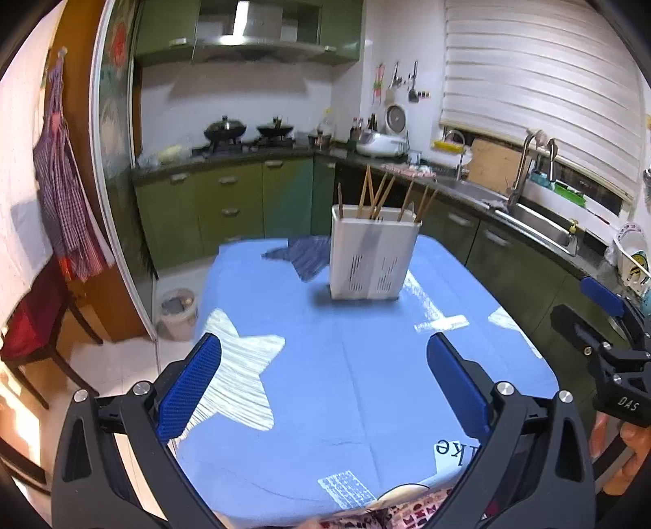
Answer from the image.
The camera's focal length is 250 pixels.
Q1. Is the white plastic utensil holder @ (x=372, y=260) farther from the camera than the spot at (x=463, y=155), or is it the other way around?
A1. That would be the spot at (x=463, y=155).

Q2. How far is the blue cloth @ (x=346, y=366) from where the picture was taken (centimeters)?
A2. I'd say 34 centimeters.

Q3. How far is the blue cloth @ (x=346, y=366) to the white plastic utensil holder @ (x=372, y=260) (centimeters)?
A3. About 18 centimeters apart.

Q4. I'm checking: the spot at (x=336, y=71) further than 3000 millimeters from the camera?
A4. nope

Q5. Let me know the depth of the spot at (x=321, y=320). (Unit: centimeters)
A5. Its depth is about 41 centimeters.

